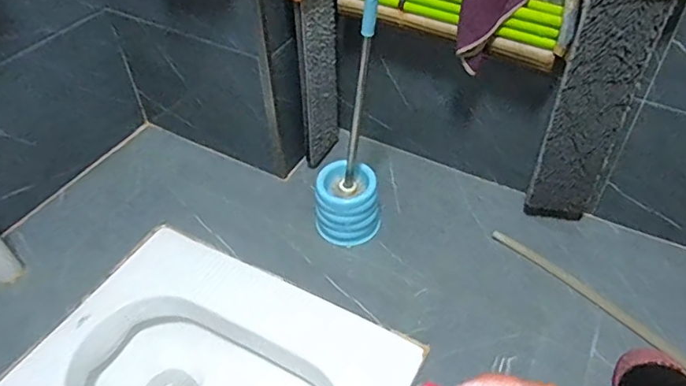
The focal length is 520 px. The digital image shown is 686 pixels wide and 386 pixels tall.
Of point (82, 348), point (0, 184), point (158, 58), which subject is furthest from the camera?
point (158, 58)

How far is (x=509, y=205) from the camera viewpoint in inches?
40.83

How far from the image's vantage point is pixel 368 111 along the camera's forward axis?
3.679 feet

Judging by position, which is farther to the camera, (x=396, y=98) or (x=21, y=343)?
(x=396, y=98)

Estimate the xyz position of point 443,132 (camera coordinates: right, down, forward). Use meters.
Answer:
(0.210, -0.126, 1.072)

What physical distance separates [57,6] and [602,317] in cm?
108.2

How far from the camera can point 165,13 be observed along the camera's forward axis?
3.184ft

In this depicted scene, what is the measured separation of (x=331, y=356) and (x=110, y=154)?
65.7 centimetres

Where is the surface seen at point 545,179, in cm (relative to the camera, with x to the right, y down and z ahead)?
(36.7, -2.5, 92.2)

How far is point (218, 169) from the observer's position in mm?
1134

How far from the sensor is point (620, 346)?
2.681ft

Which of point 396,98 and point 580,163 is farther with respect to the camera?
point 396,98

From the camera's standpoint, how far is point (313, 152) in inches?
43.15

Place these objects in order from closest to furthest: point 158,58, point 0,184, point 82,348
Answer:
1. point 82,348
2. point 0,184
3. point 158,58

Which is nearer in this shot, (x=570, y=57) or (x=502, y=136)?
(x=570, y=57)

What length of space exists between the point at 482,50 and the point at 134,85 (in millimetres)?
747

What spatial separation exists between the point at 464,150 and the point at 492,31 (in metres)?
0.34

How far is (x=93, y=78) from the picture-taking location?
1.07 metres

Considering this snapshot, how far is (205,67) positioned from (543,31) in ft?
1.99

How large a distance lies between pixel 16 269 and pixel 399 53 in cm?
77.8

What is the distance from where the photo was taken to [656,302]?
87.3 centimetres

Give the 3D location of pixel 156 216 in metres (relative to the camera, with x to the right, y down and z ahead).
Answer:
(-0.357, 0.043, 1.057)

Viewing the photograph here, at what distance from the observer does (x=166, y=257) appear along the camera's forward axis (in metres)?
0.99
